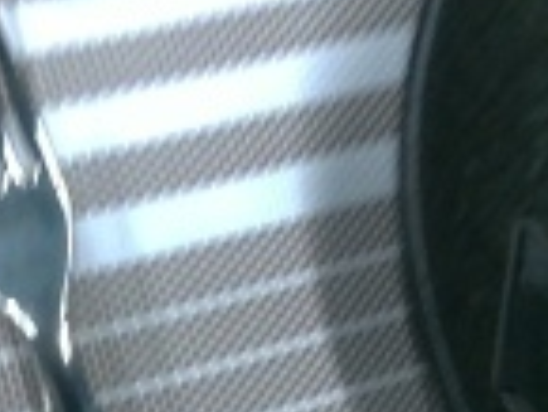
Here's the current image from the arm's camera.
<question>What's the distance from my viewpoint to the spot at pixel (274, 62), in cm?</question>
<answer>Around 17.5cm.</answer>
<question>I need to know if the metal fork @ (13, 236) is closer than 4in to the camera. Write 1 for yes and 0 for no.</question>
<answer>0</answer>
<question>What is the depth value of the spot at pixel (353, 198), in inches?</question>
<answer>Around 7.0in.</answer>
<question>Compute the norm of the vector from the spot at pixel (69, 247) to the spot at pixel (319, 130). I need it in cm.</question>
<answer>Around 5.8cm.</answer>
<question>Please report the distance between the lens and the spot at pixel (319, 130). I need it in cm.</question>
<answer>Around 17.7cm.</answer>
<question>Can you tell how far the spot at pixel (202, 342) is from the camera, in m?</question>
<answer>Around 0.166m.</answer>
